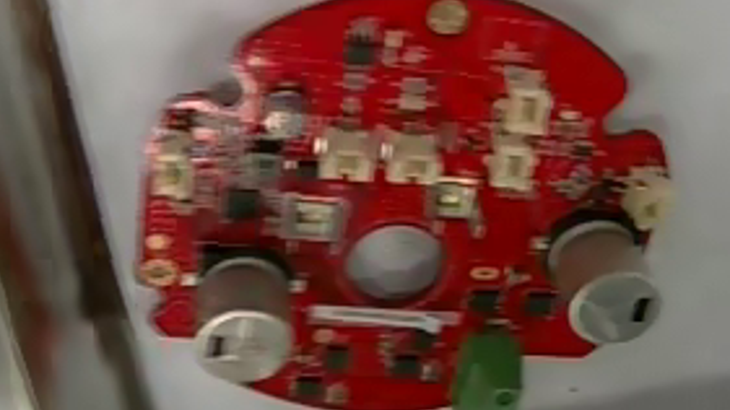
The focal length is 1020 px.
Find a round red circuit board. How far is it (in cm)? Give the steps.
Position in the image: (401, 214)
Edges: (150, 143), (643, 257)
Apparent size = √((643 - 150)² + (257 - 143)²) = 506 px
Actual size ≈ 8.6 cm
Distance = focal length × actual size / apparent size = 1020 × 8.6 / 506 = 17.3 cm
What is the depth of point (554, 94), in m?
0.169
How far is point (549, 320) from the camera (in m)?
0.191
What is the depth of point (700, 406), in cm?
20.9
